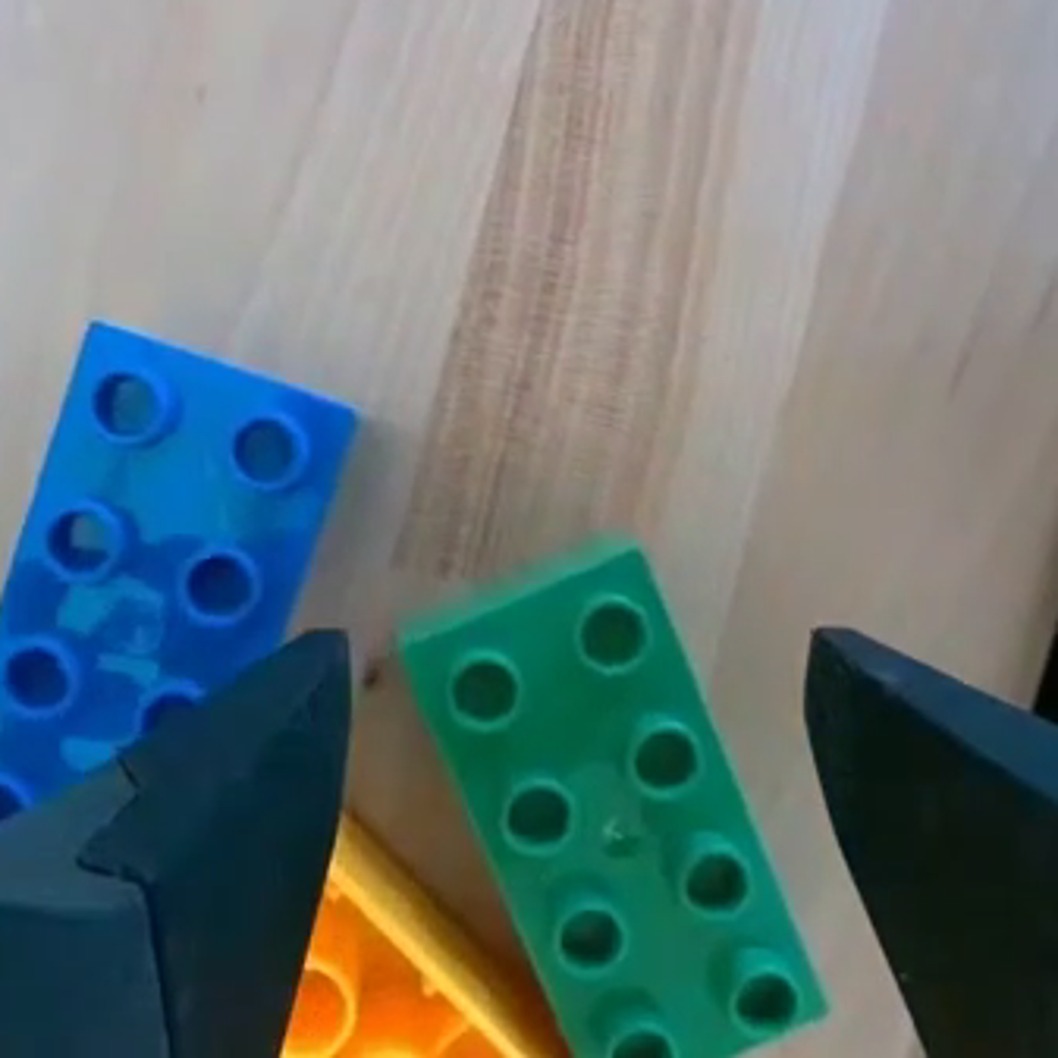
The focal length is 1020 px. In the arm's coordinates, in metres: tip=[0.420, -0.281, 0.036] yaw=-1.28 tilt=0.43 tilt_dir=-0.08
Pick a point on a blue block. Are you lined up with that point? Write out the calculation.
Blue block: at (133, 604)
Where the gripper would land: (542, 672)
Offset right in the image ~ -0.048 m
Offset up in the image ~ 0.008 m
Image right, in the arm's axes = (cos(yaw), sin(yaw)) = (cos(-1.28), sin(-1.28)) = (0.287, -0.958)
Image up, in the arm's axes = (-sin(yaw), cos(yaw)) = (0.958, 0.287)
Move = offset right * image right + offset up * image up = -0.048 * (0.287, -0.958) + 0.008 * (0.958, 0.287) = (-0.006, 0.048) m
Target = tip + move = (0.420, -0.281) + (-0.006, 0.048) = (0.414, -0.233) m
Length of the move = sqrt((-0.006)**2 + 0.048**2) = 0.048 m
Lined up (within 0.02 m)? 0.048 >= 0.02, so no
